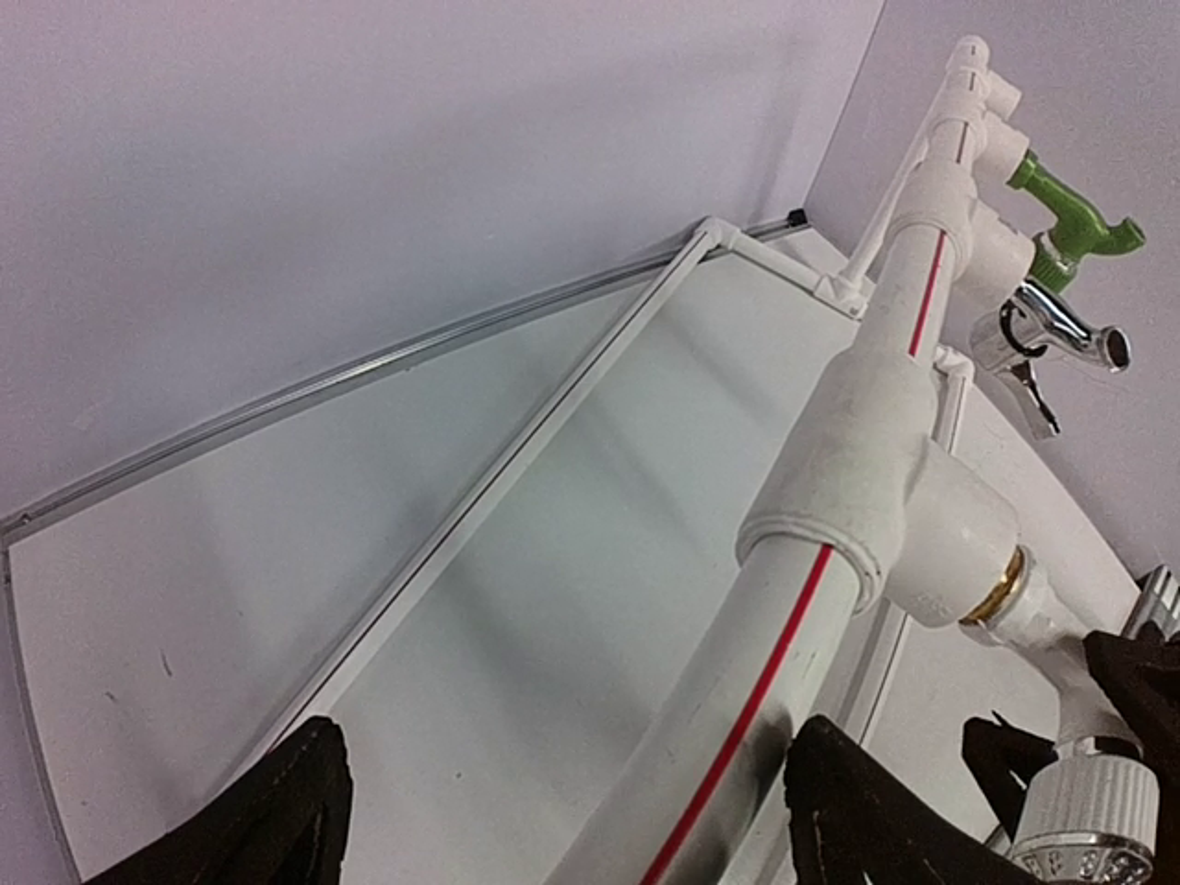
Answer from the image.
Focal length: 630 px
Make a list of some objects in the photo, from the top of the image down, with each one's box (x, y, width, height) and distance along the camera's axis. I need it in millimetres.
1. white plastic pipe: [833, 37, 188, 254], 361 mm
2. green plastic faucet: [1009, 151, 136, 144], 285 mm
3. white plastic pipe: [699, 216, 121, 75], 795 mm
4. white plastic pipe: [206, 221, 515, 579], 489 mm
5. white plastic pipe: [854, 225, 101, 140], 168 mm
6. chrome faucet: [970, 278, 162, 161], 238 mm
7. white plastic pipe: [931, 345, 44, 109], 709 mm
8. white plastic pipe: [885, 441, 133, 188], 123 mm
9. white plastic pipe: [548, 535, 309, 350], 95 mm

